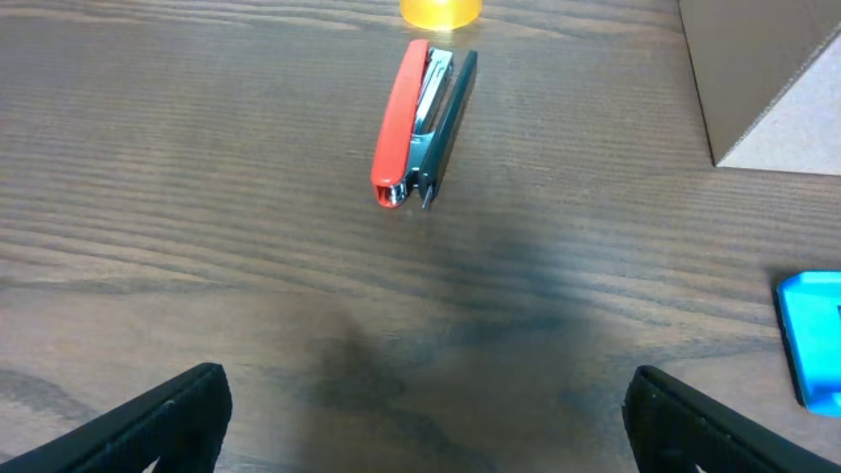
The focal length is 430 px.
Q: Is the closest approach of the TCP's axis to the stapler at x=413, y=146 within 9.1 millimeters? Format: JSON
A: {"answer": false}
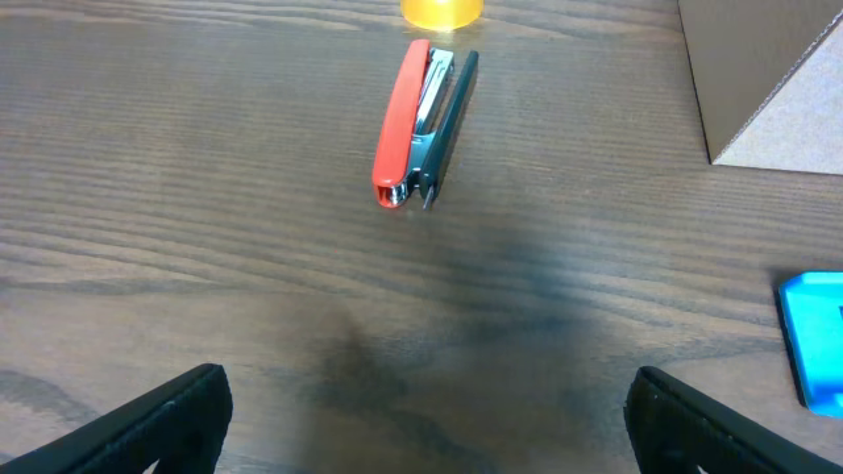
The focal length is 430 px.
Q: Is the closest approach of the TCP's axis to the stapler at x=414, y=149 within 50 millimeters? Format: JSON
A: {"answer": true}
